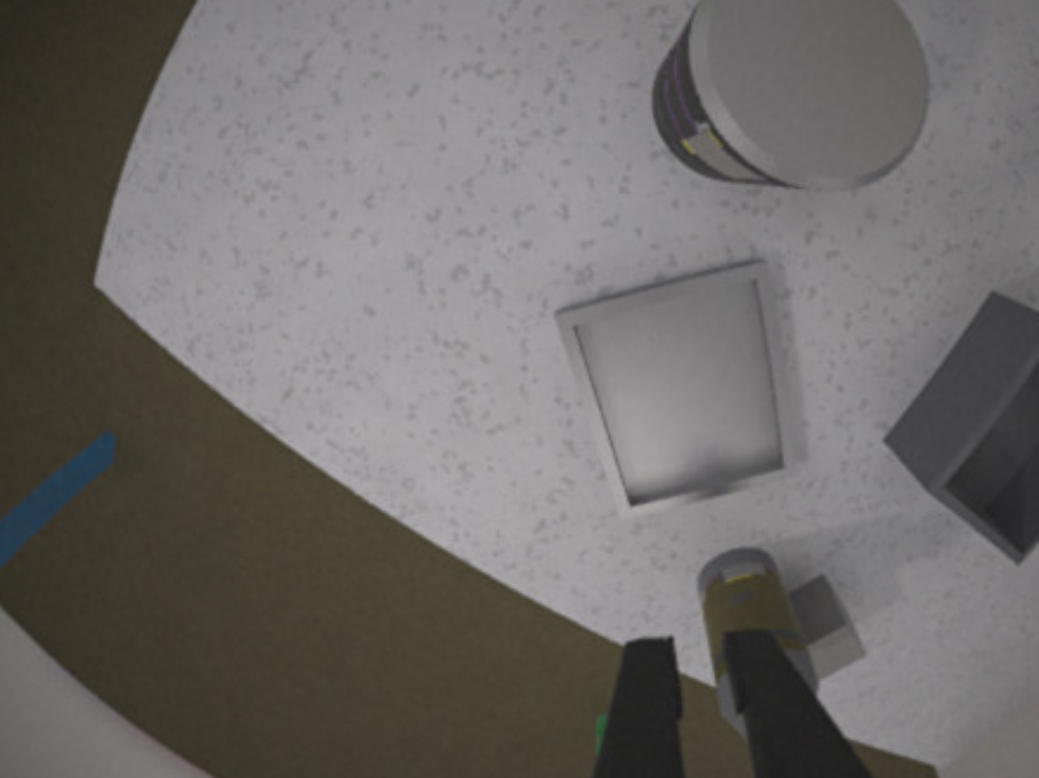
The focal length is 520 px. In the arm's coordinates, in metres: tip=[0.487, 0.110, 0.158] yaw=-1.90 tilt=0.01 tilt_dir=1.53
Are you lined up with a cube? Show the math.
Cube: at (827, 627)
Where the gripper would land: (636, 336)
Error right in the image: about 0.123 m
Error up in the image: about -0.181 m
Image right, in the arm's axes = (cos(yaw), sin(yaw)) = (cos(-1.90), sin(-1.90)) = (-0.323, -0.946)
Image up, in the arm's axes = (-sin(yaw), cos(yaw)) = (0.946, -0.323)
Move = error right * image right + error up * image up = 0.123 * (-0.323, -0.946) + (-0.181) * (0.946, -0.323) = (-0.211, -0.058) m
Target = tip + move = (0.487, 0.110) + (-0.211, -0.058) = (0.276, 0.052) m
Distance to move = sqrt((-0.211)^2 + (-0.058)^2) = 0.219 m
Lined up (within 0.02 m)? 0.219 >= 0.02, so no
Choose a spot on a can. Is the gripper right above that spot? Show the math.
Can: at (794, 76)
Where the gripper would land: (636, 336)
Error right in the image: about 0.037 m
Error up in the image: about 0.107 m
Image right, in the arm's axes = (cos(yaw), sin(yaw)) = (cos(-1.90), sin(-1.90)) = (-0.323, -0.946)
Image up, in the arm's axes = (-sin(yaw), cos(yaw)) = (0.946, -0.323)
Move = error right * image right + error up * image up = 0.037 * (-0.323, -0.946) + 0.107 * (0.946, -0.323) = (0.089, -0.070) m
Target = tip + move = (0.487, 0.110) + (0.089, -0.070) = (0.576, 0.040) m
Distance to move = sqrt(0.089^2 + (-0.070)^2) = 0.113 m
Lined up (within 0.02 m)? 0.113 >= 0.02, so no
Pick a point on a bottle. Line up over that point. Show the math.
Bottle: at (749, 601)
Where the gripper would land: (636, 336)
Error right in the image: about 0.062 m
Error up in the image: about -0.142 m
Image right, in the arm's axes = (cos(yaw), sin(yaw)) = (cos(-1.90), sin(-1.90)) = (-0.323, -0.946)
Image up, in the arm's axes = (-sin(yaw), cos(yaw)) = (0.946, -0.323)
Move = error right * image right + error up * image up = 0.062 * (-0.323, -0.946) + (-0.142) * (0.946, -0.323) = (-0.154, -0.013) m
Target = tip + move = (0.487, 0.110) + (-0.154, -0.013) = (0.333, 0.097) m
Distance to move = sqrt((-0.154)^2 + (-0.013)^2) = 0.155 m
Lined up already (within 0.02 m)? 0.155 >= 0.02, so no
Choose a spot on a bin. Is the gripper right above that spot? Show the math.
Bin: at (1021, 443)
Where the gripper would land: (636, 336)
Error right in the image: about 0.278 m
Error up in the image: about -0.075 m
Image right, in the arm's axes = (cos(yaw), sin(yaw)) = (cos(-1.90), sin(-1.90)) = (-0.323, -0.946)
Image up, in the arm's axes = (-sin(yaw), cos(yaw)) = (0.946, -0.323)
Move = error right * image right + error up * image up = 0.278 * (-0.323, -0.946) + (-0.075) * (0.946, -0.323) = (-0.161, -0.239) m
Target = tip + move = (0.487, 0.110) + (-0.161, -0.239) = (0.326, -0.129) m
Distance to move = sqrt((-0.161)^2 + (-0.239)^2) = 0.288 m
Lined up (within 0.02 m)? 0.288 >= 0.02, so no
